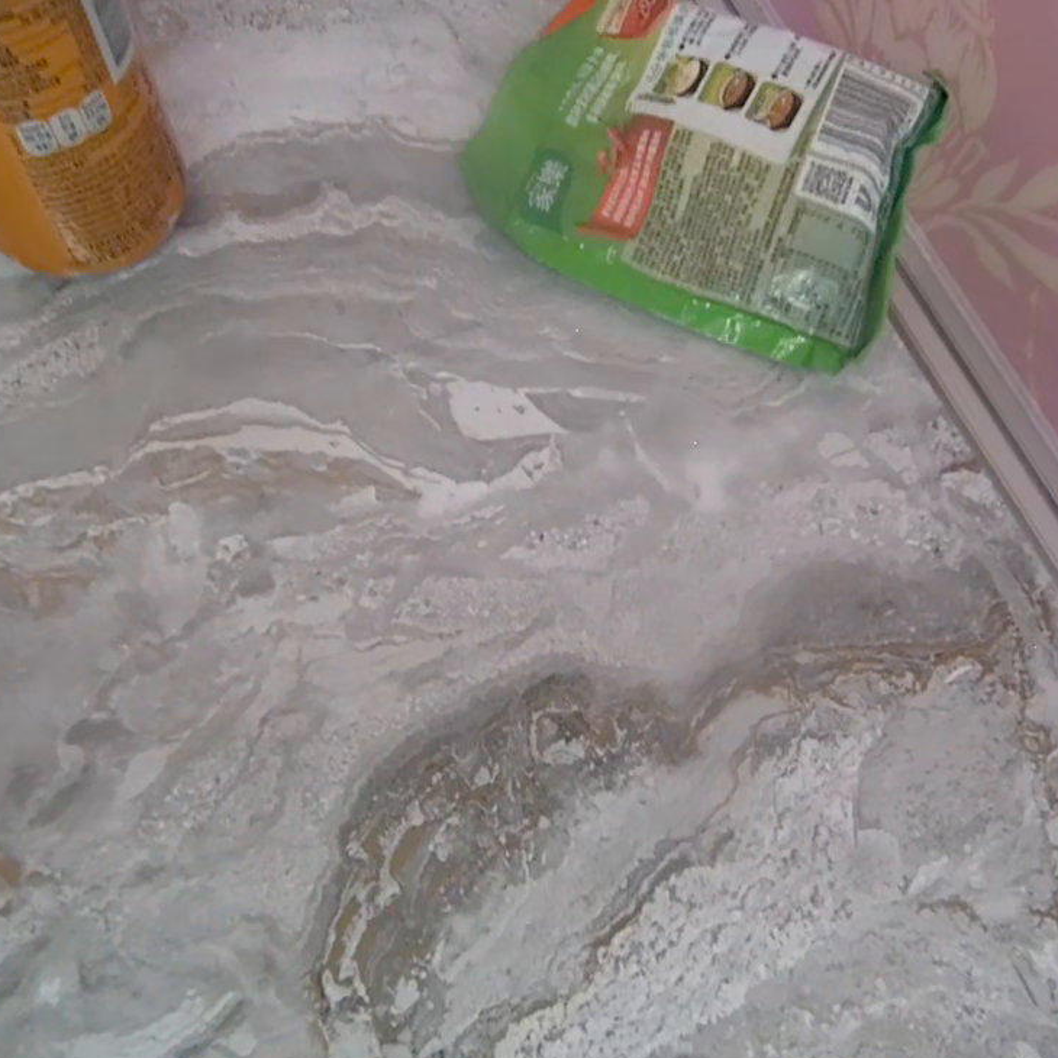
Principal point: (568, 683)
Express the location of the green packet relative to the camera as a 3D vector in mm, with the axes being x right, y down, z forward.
(34, -159, 324)

